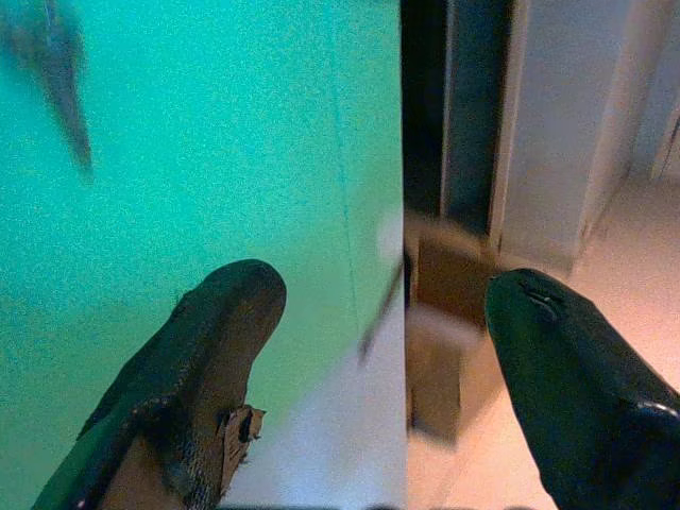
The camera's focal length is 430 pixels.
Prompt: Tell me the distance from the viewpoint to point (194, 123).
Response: About 0.177 m.

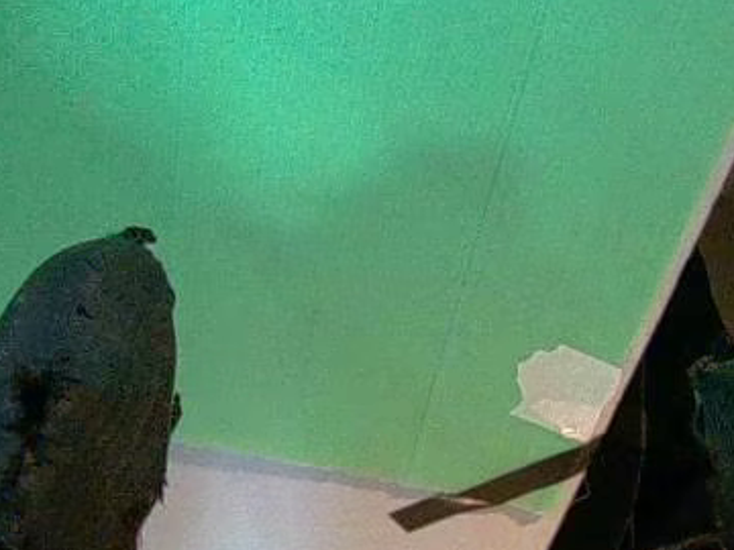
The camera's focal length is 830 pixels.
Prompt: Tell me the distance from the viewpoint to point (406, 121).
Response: About 0.291 m.

